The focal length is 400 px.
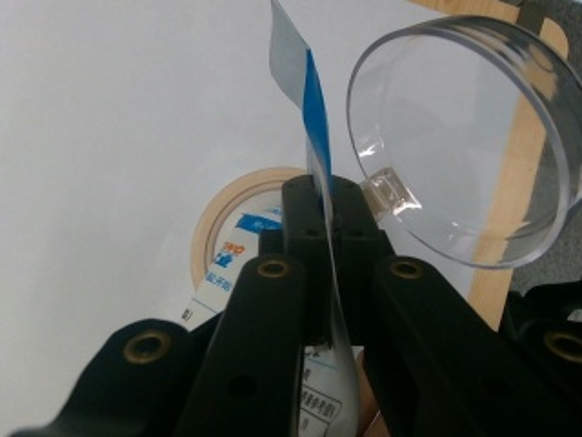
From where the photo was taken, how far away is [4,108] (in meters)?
0.261

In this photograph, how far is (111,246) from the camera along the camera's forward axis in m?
0.255

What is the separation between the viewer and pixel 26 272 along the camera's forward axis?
9.83 inches

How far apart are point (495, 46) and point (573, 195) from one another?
39 millimetres

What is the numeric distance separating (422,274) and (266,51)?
0.243 meters

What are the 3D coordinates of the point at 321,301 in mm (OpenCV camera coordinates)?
(7, 19, 90)

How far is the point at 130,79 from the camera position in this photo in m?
0.270

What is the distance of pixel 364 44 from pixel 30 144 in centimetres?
24.1

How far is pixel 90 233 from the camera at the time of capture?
0.255 meters

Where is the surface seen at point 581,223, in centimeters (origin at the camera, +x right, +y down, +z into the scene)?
(75.2, 1.2, 101.5)

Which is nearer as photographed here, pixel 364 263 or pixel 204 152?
pixel 364 263

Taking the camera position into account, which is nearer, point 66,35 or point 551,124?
point 551,124

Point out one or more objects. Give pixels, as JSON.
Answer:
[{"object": "clear round plastic lid", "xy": [475, 137]}, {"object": "blue-and-white strip", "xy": [311, 110]}]

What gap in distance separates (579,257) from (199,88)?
1101 millimetres

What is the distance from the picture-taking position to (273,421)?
4.7cm

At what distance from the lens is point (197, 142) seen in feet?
0.876

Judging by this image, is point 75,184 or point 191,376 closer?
point 191,376

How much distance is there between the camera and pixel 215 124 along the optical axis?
270mm
